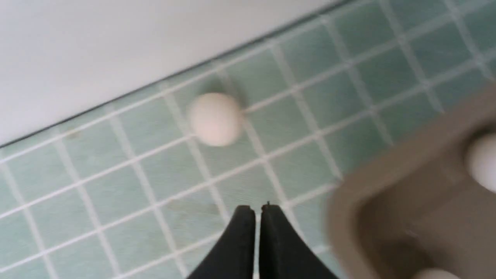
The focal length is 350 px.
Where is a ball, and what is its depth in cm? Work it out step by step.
Position in the image: (216, 114)
Opposite edges: (216, 92), (216, 146)
Span in pixels = 146 - 92 = 54 px
Actual span ≈ 4.1 cm
Depth = focal length × actual span / span in pixels = 350 × 4.1 / 54 = 26.6 cm
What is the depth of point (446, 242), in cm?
26.2
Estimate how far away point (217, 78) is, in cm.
27.2
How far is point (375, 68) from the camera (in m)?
0.272
